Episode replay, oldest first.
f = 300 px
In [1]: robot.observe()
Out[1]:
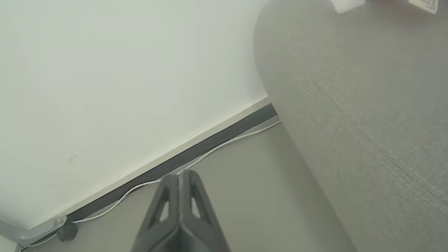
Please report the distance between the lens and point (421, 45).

26.4 centimetres

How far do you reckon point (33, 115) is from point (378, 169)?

80.1 centimetres

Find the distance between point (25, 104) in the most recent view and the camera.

71.6 centimetres

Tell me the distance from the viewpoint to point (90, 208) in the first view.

96.5 centimetres

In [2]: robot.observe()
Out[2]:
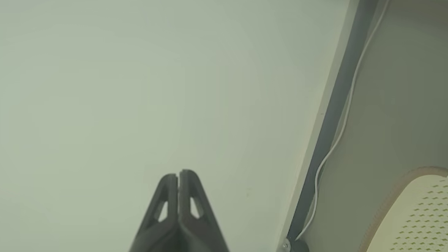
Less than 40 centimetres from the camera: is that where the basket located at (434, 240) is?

no

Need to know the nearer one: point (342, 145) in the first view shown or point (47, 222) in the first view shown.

point (342, 145) in the first view shown

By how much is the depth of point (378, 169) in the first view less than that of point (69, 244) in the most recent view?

59.9 centimetres

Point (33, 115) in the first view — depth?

73.9 centimetres

